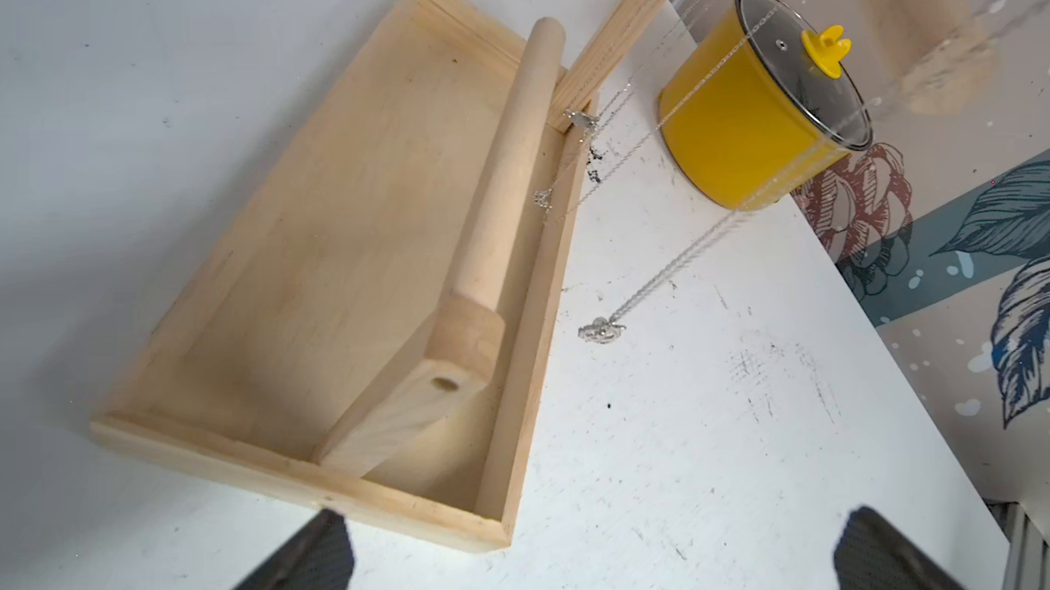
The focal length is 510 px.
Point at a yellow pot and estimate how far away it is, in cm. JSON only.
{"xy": [743, 129], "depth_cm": 42.6}
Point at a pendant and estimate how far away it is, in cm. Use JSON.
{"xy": [600, 331], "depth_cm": 34.0}
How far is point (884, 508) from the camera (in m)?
0.42
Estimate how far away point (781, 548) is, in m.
0.34
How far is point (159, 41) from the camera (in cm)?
26.3
